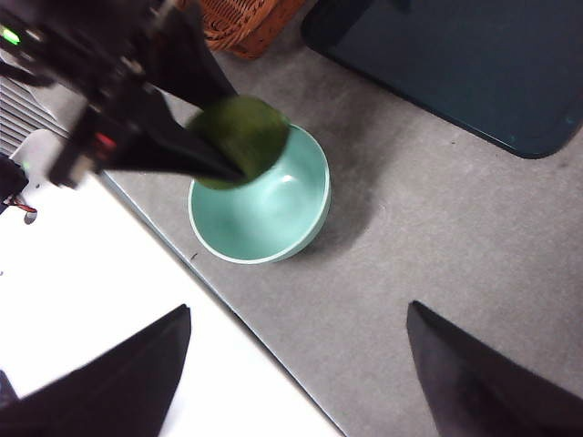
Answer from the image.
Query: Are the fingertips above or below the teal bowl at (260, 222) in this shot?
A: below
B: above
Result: A
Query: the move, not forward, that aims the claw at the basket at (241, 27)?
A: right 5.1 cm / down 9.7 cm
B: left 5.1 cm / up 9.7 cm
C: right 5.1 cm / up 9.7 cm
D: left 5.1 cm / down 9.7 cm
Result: B
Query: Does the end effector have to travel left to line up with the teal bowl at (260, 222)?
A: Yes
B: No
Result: A
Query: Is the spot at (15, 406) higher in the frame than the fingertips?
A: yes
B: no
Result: B
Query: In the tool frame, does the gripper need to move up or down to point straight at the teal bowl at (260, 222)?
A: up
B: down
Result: B
